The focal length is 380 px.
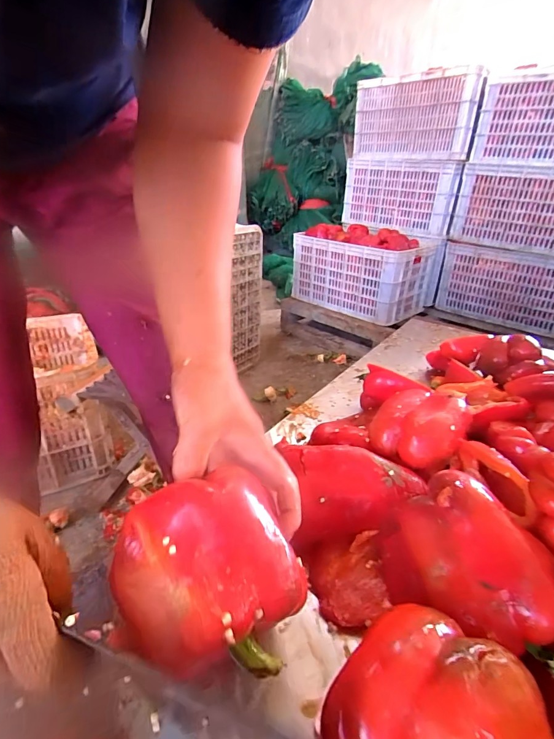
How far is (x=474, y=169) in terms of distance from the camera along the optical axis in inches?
57.52

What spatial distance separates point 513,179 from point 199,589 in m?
1.691

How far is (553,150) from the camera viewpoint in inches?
47.10

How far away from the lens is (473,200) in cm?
149.0

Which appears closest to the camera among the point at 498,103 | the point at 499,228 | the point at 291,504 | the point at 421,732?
the point at 421,732

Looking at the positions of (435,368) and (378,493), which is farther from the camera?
(435,368)

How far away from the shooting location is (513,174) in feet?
4.502

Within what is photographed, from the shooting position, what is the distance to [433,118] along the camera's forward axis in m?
1.514

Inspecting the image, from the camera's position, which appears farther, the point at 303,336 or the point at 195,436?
the point at 303,336

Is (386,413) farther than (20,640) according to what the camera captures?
Yes

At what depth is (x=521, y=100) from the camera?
4.100 feet

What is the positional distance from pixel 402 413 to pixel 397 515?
0.405ft

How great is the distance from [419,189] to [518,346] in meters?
1.376

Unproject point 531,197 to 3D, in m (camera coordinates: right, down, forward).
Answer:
(0.917, -0.621, 1.331)

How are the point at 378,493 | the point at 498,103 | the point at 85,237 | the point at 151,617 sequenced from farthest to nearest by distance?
1. the point at 498,103
2. the point at 85,237
3. the point at 378,493
4. the point at 151,617

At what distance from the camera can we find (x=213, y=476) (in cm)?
24.3

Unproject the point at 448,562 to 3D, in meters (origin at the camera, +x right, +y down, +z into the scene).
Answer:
(0.116, 0.131, 0.258)

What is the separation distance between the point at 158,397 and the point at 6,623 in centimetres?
30.0

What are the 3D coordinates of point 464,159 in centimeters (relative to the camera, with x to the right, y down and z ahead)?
(74.8, -84.1, 147.6)

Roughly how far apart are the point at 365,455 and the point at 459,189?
157.6 cm

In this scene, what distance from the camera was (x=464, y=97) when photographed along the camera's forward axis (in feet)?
4.598

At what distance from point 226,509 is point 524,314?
5.235 ft

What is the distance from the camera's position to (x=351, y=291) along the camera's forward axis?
5.115ft
